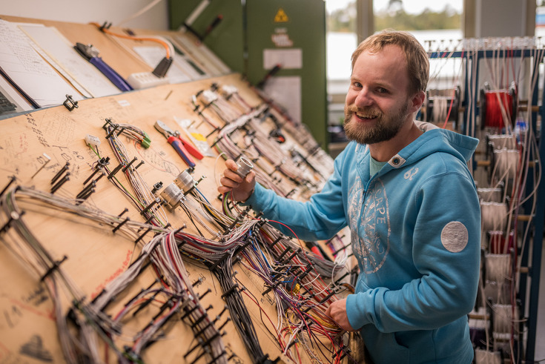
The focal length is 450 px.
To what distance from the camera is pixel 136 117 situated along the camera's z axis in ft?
6.17

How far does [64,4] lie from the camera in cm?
251

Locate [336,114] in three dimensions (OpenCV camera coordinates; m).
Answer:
(0.75, -0.79, 5.25)

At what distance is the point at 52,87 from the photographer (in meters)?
1.75

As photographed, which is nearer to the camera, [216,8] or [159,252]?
[159,252]

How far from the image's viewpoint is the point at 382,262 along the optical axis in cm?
149

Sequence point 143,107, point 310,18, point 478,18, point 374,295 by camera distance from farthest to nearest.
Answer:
1. point 478,18
2. point 310,18
3. point 143,107
4. point 374,295

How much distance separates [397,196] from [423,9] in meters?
4.51

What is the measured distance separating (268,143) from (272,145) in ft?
0.10

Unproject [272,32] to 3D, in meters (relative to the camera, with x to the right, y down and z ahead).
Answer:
(0.00, -1.23, 3.68)

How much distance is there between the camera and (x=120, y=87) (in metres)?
2.13

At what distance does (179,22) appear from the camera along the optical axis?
3.69 m

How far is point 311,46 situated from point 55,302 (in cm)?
312

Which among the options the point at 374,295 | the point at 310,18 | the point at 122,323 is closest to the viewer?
the point at 122,323

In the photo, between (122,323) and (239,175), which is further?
(239,175)

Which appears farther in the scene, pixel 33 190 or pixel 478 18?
pixel 478 18

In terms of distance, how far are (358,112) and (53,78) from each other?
1237 mm

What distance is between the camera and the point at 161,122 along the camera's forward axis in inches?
76.9

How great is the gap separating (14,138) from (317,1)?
2.86m

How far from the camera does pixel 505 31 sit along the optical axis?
4.59m

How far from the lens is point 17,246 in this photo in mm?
1024

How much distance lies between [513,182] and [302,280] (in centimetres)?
130

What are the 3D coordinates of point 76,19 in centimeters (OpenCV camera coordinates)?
(-114, -95, 260)
